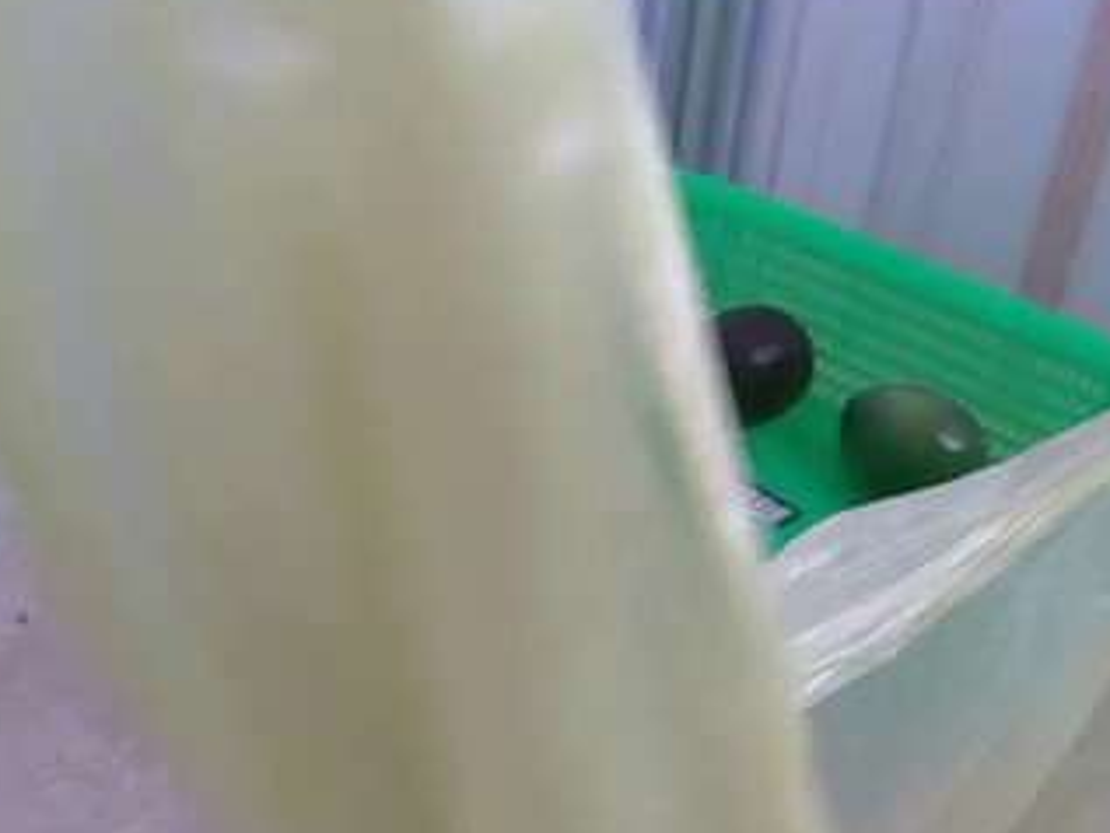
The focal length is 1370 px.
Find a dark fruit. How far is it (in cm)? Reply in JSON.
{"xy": [761, 344], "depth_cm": 69.6}
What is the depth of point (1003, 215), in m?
0.788
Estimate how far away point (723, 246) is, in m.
0.755
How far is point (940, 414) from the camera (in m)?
0.646
